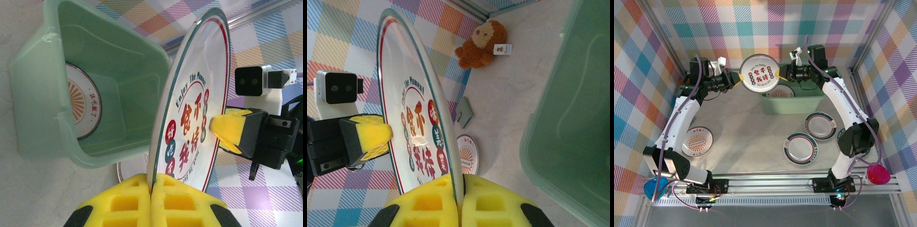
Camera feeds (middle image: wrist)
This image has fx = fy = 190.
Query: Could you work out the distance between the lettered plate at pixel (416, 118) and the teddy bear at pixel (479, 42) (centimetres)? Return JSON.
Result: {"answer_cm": 49.9}
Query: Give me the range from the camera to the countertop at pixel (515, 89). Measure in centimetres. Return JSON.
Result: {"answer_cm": 52.0}
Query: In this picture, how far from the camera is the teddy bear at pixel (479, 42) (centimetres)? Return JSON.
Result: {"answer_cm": 58.8}
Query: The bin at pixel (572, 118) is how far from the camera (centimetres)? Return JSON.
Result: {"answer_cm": 24.8}
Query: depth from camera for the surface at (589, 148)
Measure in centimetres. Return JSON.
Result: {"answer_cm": 28.1}
